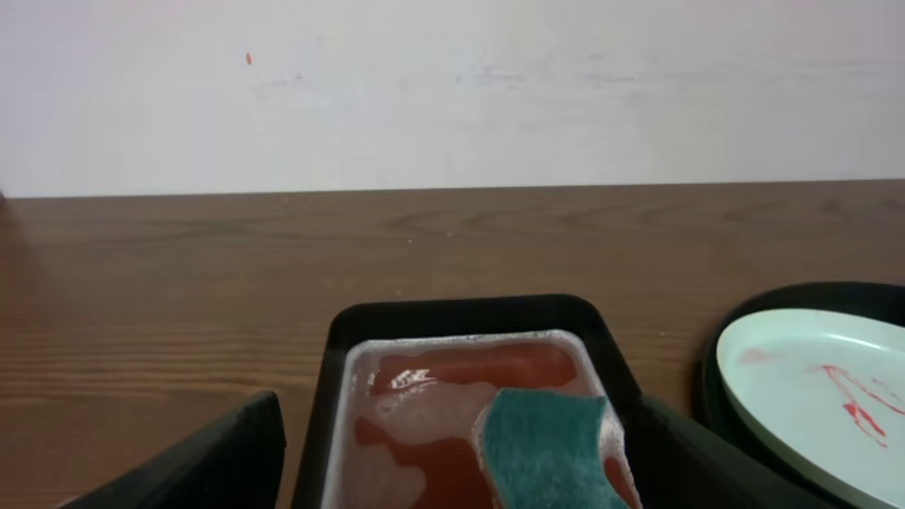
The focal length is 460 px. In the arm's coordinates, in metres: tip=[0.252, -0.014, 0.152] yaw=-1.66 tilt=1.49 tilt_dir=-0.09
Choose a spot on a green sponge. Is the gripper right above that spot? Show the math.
Green sponge: at (542, 429)
Spot straight below the gripper: below the picture
Gap right in the picture ≈ 0.049 m
Gap up in the picture ≈ 0.103 m
Picture right, in the arm's axes = (cos(yaw), sin(yaw)) = (cos(-1.66), sin(-1.66)) = (-0.089, -0.996)
Picture up, in the arm's axes = (-sin(yaw), cos(yaw)) = (0.996, -0.089)
Move = gap right × picture right + gap up × picture up = 0.049 × (-0.089, -0.996) + 0.103 × (0.996, -0.089) = (0.098, -0.058) m
New position = tip + move = (0.252, -0.014) + (0.098, -0.058) = (0.350, -0.072) m
Distance to move = √(0.098² + (-0.058)²) = 0.114 m
Lined up (within 0.02 m)? 0.114 ≥ 0.02, so no
